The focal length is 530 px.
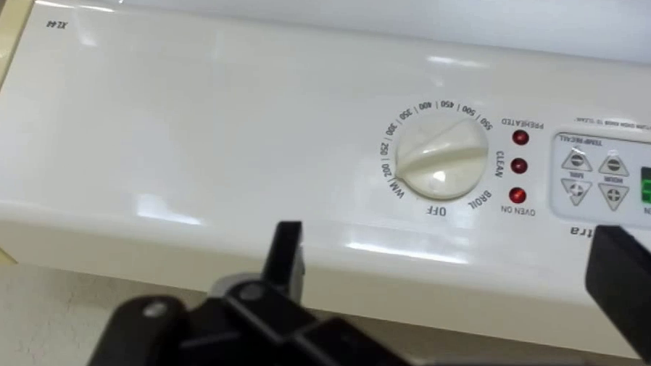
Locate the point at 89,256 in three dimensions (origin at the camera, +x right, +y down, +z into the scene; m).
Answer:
(-0.148, 0.047, 0.341)

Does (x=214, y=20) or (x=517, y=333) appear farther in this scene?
(x=214, y=20)

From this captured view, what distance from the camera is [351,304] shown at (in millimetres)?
333

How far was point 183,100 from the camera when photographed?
13.10 inches

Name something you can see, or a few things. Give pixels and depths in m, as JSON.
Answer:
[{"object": "knob", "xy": [441, 155], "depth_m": 0.301}]

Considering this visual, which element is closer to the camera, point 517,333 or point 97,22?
point 517,333

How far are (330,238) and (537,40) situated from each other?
0.264 m

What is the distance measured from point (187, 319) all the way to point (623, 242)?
0.371 ft

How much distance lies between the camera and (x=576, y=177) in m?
0.299

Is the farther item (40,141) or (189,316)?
(40,141)

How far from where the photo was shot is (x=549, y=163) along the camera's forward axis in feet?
0.992

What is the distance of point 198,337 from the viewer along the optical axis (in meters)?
0.110

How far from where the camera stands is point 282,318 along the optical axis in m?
0.106

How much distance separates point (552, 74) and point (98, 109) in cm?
27.9

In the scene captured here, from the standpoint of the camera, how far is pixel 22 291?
0.582m

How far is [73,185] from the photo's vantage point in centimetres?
31.8

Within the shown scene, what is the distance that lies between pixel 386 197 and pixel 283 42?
4.83 inches

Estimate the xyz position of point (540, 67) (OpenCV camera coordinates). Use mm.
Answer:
(132, -71, 322)
